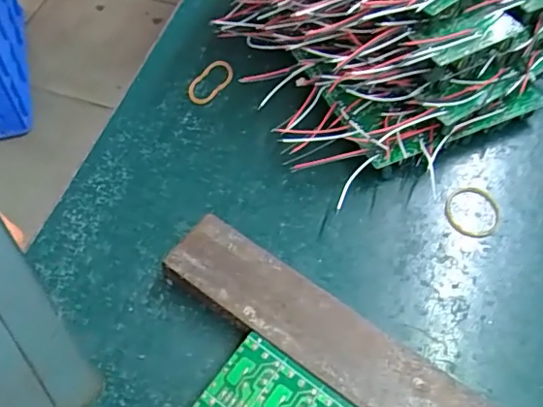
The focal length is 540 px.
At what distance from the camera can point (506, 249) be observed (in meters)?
0.278

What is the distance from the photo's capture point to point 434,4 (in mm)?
260

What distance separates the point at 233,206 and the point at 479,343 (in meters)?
0.139

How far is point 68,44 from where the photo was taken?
1421mm

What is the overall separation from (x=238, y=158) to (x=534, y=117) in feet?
0.589

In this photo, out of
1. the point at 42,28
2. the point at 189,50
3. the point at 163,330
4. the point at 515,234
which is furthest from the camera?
the point at 42,28

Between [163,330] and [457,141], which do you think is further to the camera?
[457,141]

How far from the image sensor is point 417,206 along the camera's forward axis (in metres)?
0.291

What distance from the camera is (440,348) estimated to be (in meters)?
0.249

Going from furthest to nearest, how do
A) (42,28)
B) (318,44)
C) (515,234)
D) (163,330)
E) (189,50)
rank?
1. (42,28)
2. (189,50)
3. (318,44)
4. (515,234)
5. (163,330)

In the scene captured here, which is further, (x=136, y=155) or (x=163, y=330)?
(x=136, y=155)

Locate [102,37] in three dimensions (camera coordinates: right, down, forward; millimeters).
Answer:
(-443, -435, 1417)

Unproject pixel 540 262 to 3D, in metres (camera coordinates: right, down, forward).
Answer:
(0.136, 0.030, 0.274)

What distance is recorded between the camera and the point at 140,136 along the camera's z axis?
314 mm

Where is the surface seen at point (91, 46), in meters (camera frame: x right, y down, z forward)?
(-0.470, -0.409, 1.415)

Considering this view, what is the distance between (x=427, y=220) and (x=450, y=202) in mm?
18

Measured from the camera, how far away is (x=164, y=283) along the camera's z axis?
10.32 inches

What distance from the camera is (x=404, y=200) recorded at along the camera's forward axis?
0.968 ft

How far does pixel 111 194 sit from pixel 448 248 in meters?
0.180

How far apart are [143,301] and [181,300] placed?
0.018 m

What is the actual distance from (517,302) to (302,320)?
4.28 inches

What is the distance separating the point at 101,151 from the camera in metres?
0.305

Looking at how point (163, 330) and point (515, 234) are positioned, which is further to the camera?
point (515, 234)
